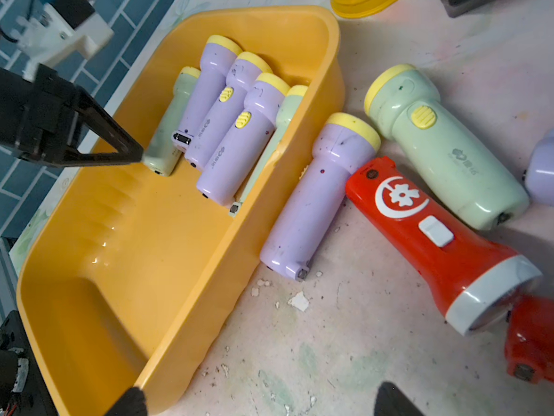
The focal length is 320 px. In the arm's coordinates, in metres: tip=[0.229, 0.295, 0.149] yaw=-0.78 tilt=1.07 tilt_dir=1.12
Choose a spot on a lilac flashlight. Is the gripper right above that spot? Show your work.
Lilac flashlight: pixel (346, 148)
Spot straight below the gripper: (365, 404)
Error right in the image: about 0.021 m, after correcting for the viewing angle (in raw pixels, the point is left of the landing spot)
Error up in the image: about 0.152 m
Image right, in the arm's axes = (cos(yaw), sin(yaw)) = (cos(-0.78), sin(-0.78)) = (0.711, -0.703)
Image up, in the arm's axes = (-sin(yaw), cos(yaw)) = (0.703, 0.711)
Move = error right * image right + error up * image up = 0.021 * (0.711, -0.703) + 0.152 * (0.703, 0.711) = (0.122, 0.093) m
Goal = tip + move = (0.229, 0.295) + (0.122, 0.093) = (0.351, 0.388) m
Distance to move = sqrt(0.122^2 + 0.093^2) = 0.153 m
Lined up (within 0.02 m)? 0.153 >= 0.02, so no
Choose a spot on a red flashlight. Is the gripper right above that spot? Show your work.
Red flashlight: pixel (477, 275)
Spot straight below the gripper: (365, 404)
Error right in the image: about 0.074 m
Error up in the image: about 0.052 m
Image right, in the arm's axes = (cos(yaw), sin(yaw)) = (cos(-0.78), sin(-0.78)) = (0.711, -0.703)
Image up, in the arm's axes = (-sin(yaw), cos(yaw)) = (0.703, 0.711)
Move = error right * image right + error up * image up = 0.074 * (0.711, -0.703) + 0.052 * (0.703, 0.711) = (0.089, -0.015) m
Goal = tip + move = (0.229, 0.295) + (0.089, -0.015) = (0.318, 0.280) m
Distance to move = sqrt(0.089^2 + (-0.015)^2) = 0.090 m
Lined up (within 0.02 m)? 0.090 >= 0.02, so no
